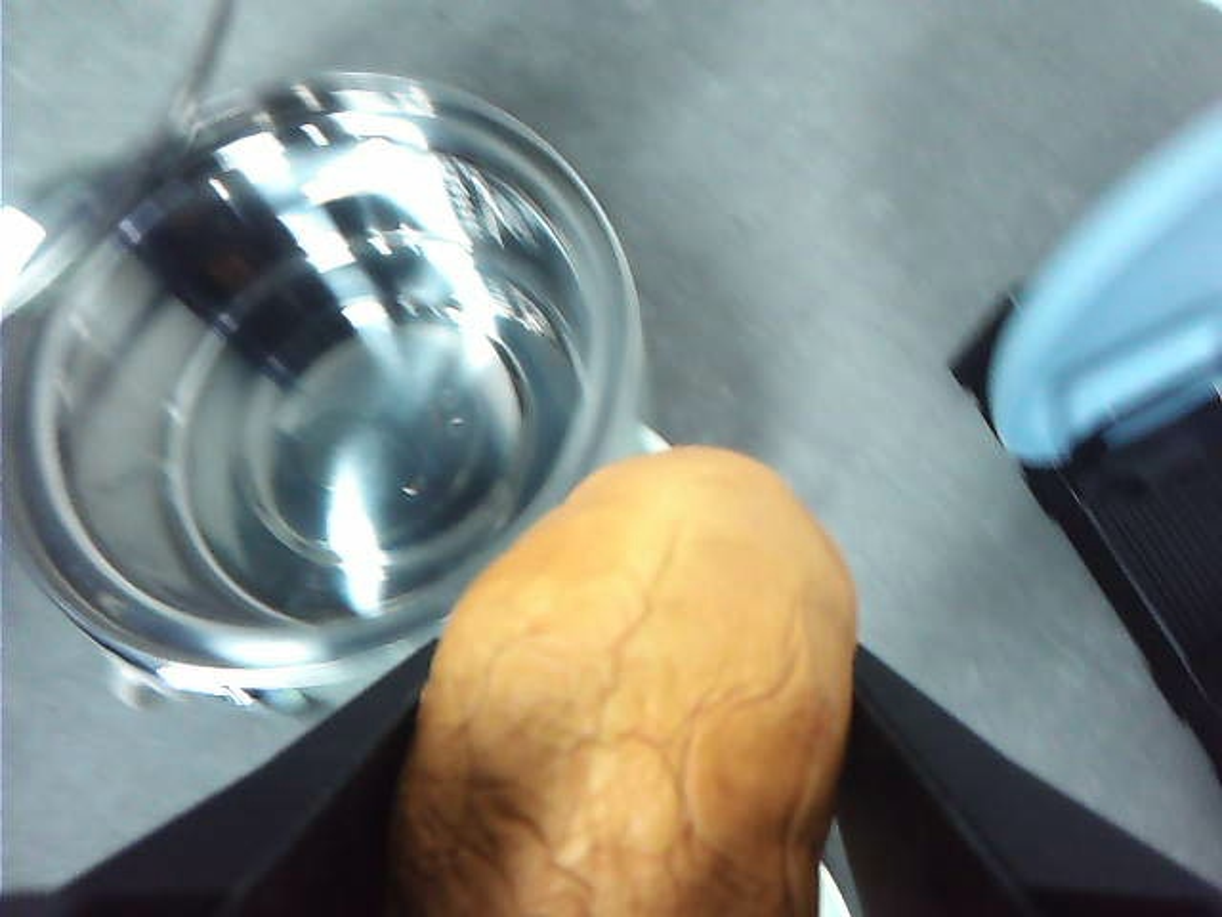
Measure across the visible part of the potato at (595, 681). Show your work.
Actual size ~ 4.9 cm
Edges: (428, 681), (852, 681)
Size in pixels = 852 - 428 = 424 px
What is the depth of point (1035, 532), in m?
0.419
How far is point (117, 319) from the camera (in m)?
0.359
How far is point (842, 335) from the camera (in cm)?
45.4
